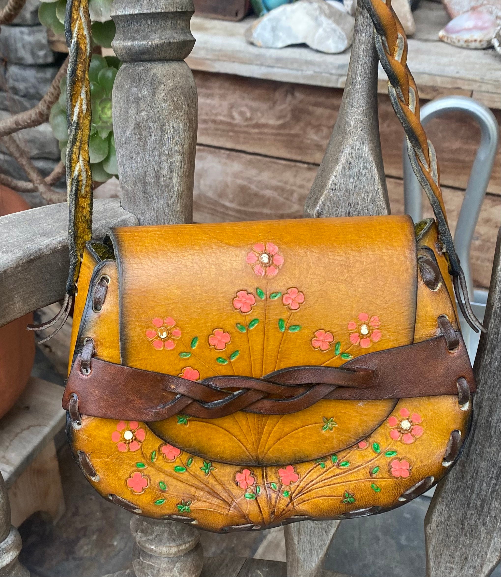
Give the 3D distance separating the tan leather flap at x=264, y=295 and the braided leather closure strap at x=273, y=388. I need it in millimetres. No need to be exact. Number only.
50
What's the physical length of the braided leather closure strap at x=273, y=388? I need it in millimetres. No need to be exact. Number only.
220
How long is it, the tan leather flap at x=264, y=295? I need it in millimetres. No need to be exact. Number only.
160
